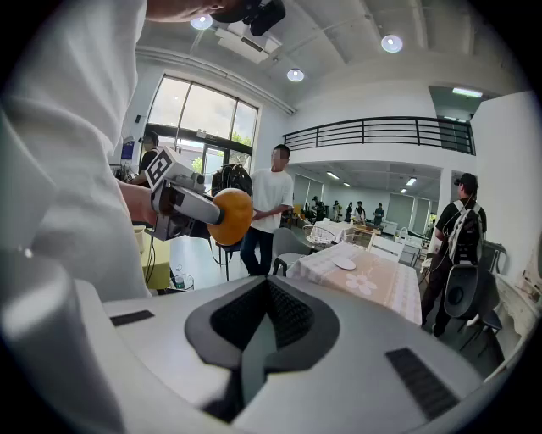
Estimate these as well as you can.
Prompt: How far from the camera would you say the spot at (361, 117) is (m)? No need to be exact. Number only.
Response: 2.7

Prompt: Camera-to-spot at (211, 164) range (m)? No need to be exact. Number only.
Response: 3.7

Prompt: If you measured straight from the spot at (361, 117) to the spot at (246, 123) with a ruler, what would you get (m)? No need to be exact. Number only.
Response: 3.8

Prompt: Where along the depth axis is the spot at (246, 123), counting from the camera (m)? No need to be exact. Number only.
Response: 4.0

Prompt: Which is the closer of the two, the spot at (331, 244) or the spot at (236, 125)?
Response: spot at (331, 244)

